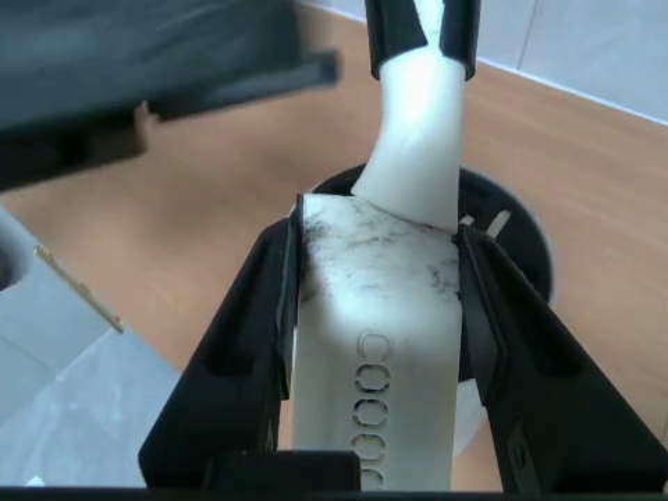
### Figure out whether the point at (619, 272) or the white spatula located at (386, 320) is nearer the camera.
the white spatula located at (386, 320)

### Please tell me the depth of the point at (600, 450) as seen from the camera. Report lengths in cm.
6.4 cm

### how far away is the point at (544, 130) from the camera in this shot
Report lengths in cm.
57.1 cm

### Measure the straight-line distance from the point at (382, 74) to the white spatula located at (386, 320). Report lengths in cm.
6.4 cm

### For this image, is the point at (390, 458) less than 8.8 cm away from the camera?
no

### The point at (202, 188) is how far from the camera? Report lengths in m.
0.563 m

